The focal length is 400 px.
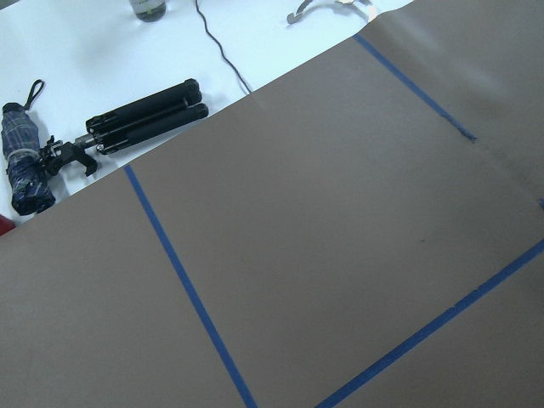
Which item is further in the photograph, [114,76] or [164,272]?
[114,76]

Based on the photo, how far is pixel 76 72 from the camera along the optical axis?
80.7 cm

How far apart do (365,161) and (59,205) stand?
421mm

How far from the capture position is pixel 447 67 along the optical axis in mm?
572

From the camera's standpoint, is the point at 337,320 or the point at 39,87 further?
the point at 39,87

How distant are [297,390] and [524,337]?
0.242 metres

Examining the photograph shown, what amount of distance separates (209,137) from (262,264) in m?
0.208

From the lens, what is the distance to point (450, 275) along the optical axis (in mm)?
443

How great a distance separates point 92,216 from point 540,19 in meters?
0.714

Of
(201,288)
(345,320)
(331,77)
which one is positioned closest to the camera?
(345,320)

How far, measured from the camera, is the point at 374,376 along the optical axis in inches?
16.07

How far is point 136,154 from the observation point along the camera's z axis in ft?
2.283

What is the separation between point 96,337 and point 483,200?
0.487 metres

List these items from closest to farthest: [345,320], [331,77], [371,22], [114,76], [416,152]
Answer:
[345,320]
[416,152]
[331,77]
[371,22]
[114,76]

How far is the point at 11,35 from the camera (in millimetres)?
889

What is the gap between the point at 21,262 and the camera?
1.691 ft

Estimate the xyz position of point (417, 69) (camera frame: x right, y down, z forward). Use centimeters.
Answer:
(21.2, -20.0, 57.7)

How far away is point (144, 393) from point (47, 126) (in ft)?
1.839

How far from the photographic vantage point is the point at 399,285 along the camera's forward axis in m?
0.446

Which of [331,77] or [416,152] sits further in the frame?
[331,77]

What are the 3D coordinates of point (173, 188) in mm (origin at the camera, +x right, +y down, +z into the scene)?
(-134, -25, 538)

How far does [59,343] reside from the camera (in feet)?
1.516

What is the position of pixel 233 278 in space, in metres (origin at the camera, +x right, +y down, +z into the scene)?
(-0.047, 0.086, 0.472)
